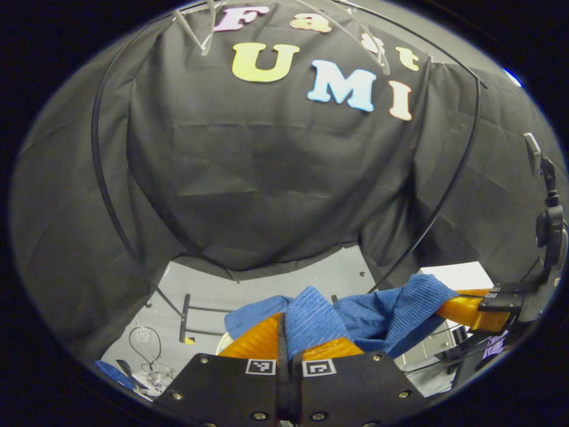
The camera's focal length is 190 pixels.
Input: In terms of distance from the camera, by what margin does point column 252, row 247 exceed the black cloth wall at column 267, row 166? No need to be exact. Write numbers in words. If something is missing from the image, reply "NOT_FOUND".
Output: Two hundred six millimetres
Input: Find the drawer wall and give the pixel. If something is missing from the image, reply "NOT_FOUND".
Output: NOT_FOUND
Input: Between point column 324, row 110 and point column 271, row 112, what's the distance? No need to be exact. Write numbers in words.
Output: Two hundred four millimetres
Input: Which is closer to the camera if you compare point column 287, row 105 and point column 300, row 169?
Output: Point column 287, row 105
